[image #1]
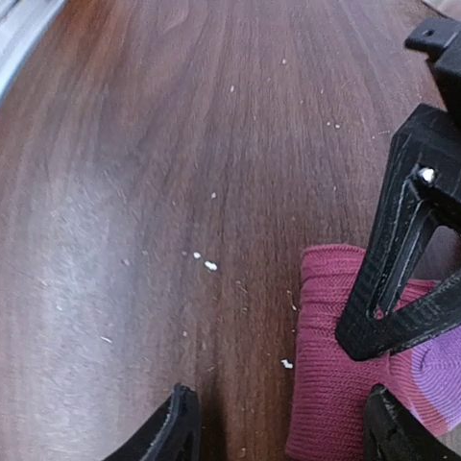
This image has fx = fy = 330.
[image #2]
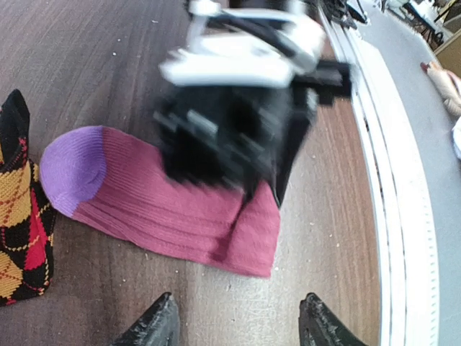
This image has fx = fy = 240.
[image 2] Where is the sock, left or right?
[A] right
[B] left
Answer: B
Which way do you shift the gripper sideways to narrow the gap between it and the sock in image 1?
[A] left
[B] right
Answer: B
